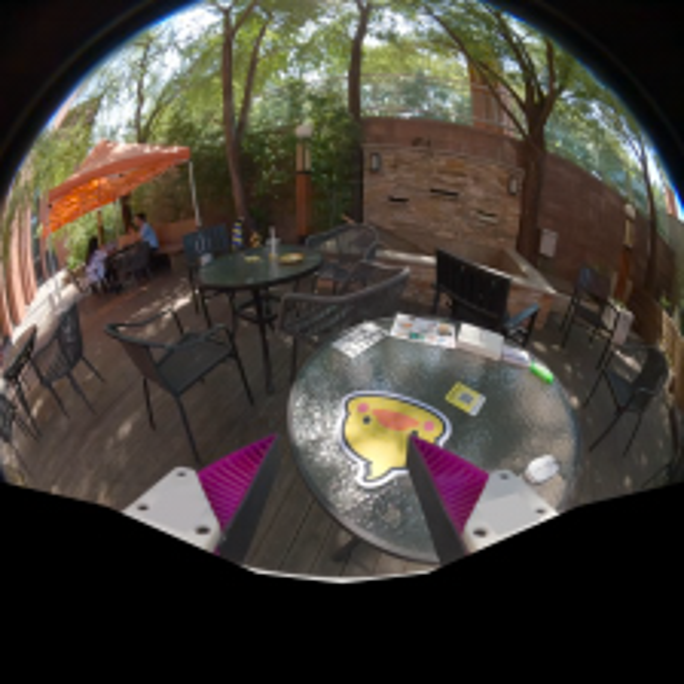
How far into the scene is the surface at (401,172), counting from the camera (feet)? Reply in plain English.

From the look of it, the surface at (401,172) is 11.6 ft from the camera.

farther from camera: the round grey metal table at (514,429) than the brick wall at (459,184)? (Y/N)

N

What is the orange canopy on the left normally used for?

Giving shade and shelter outdoors

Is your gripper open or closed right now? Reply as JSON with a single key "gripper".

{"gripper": "open"}

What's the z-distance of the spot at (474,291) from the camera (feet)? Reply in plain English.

The spot at (474,291) appears at a camera distance of 4.0 ft.

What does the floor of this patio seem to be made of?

Wooden planks

